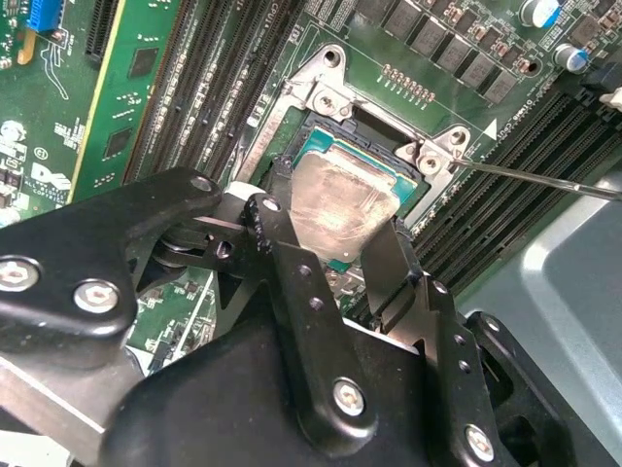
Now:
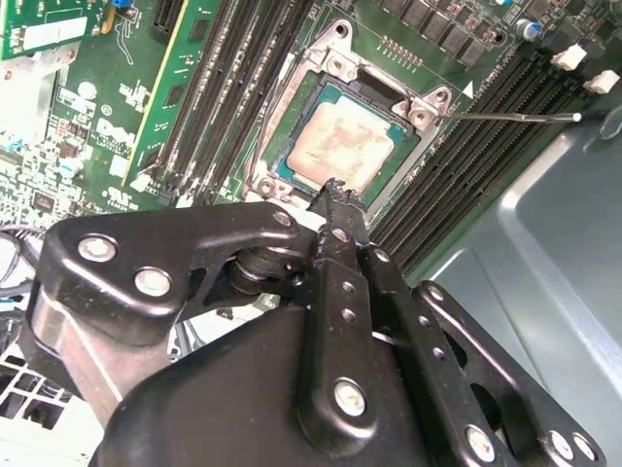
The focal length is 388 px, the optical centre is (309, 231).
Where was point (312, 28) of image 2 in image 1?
[294, 55]
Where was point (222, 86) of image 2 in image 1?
[182, 125]
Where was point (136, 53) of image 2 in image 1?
[71, 85]
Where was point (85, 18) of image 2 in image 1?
out of view
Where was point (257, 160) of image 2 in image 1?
hidden
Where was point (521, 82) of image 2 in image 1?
[557, 121]
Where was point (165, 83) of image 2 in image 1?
[100, 130]
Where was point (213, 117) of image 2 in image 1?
[174, 161]
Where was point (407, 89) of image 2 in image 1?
[415, 129]
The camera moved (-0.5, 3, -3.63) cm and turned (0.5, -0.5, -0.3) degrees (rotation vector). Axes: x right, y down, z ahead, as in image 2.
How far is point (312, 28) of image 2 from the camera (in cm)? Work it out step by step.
Same point in image 1: (294, 55)
Lens distortion: small
With the camera's turn undone = (294, 55) rotated by (-0.5, 0.5, 0.3) degrees = (298, 59)
Parallax in y = 59 - 28 = 31 px
Pixels from centre = 59 - 231 = -172 px
Depth = (focal length × move down - pixels from centre × move ahead) / parallax = (388 × 3 - (-172) × (-3.63)) / 31 = (1164 - 624.36) / 31 = 539.64 / 31 = 17.4 cm
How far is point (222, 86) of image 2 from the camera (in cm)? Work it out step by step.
Same point in image 1: (182, 125)
Lens distortion: small
With the camera's turn undone = (182, 125) rotated by (-0.5, 0.5, 0.3) degrees = (187, 128)
Parallax in y = 128 - 86 = 42 px
Pixels from centre = 128 - 231 = -103 px
Depth = (focal length × move down - pixels from centre × move ahead) / parallax = (388 × 3 - (-103) × (-3.63)) / 42 = (1164 - 373.89) / 42 = 790.11 / 42 = 18.8 cm
